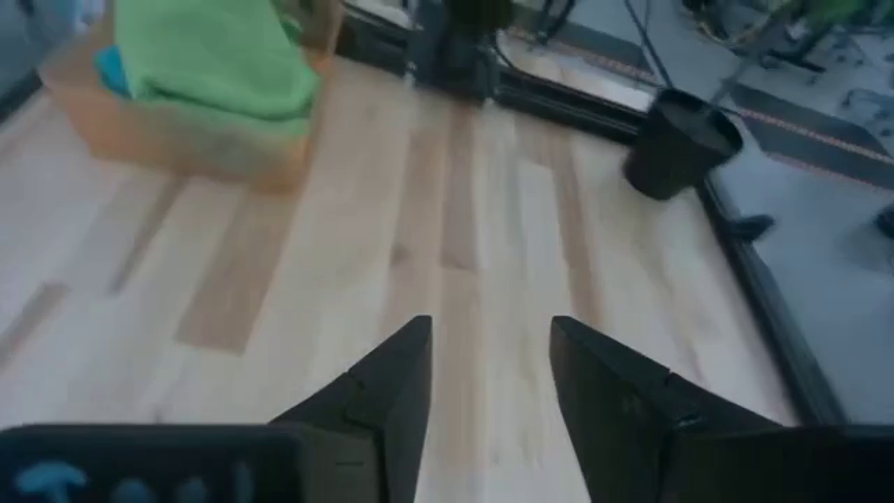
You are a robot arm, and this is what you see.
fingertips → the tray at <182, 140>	34.7 cm.
